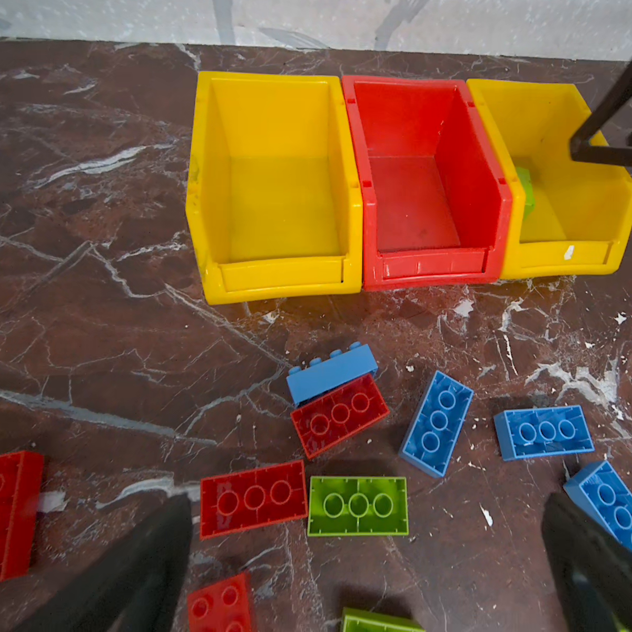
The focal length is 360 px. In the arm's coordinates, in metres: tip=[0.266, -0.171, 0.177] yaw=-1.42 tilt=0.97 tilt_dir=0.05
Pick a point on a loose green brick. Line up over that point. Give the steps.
Loose green brick: at (358, 506)
Where the gripper would land: (329, 519)
Gap right in the picture ~ 0.018 m
Gap up in the picture ~ 0.006 m
Picture right, in the arm's axes = (cos(yaw), sin(yaw)) = (cos(-1.42), sin(-1.42)) = (0.150, -0.989)
Picture up, in the arm's axes = (-sin(yaw), cos(yaw)) = (0.989, 0.150)
Move = gap right * picture right + gap up * picture up = 0.018 * (0.150, -0.989) + 0.006 * (0.989, 0.150) = (0.009, -0.017) m
Goal = tip + move = (0.266, -0.171) + (0.009, -0.017) = (0.275, -0.188) m
Distance to move = sqrt(0.009**2 + (-0.017)**2) = 0.019 m
Already lined up (within 0.02 m)? 0.019 < 0.02, so yes
